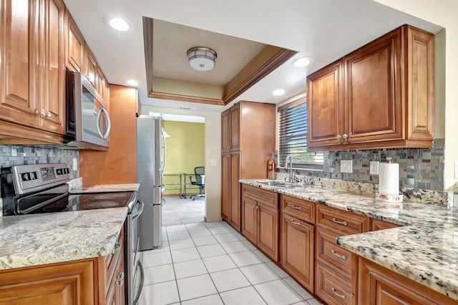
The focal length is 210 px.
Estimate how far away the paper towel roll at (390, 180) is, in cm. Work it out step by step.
Edge pixels: (389, 163), (388, 194)
True size: about 23.3 cm
Size in pixels = sqrt((389 - 388)^2 + (194 - 163)^2) = 31 px
Depth = focal length * true size / size in pixels = 210 * 23.3 / 31 = 157.8 cm
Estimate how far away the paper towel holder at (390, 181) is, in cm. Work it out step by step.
Edge pixels: (389, 159), (384, 201)
True size: about 30.8 cm
Size in pixels = sqrt((389 - 384)^2 + (201 - 159)^2) = 42 px
Depth = focal length * true size / size in pixels = 210 * 30.8 / 42 = 154.0 cm
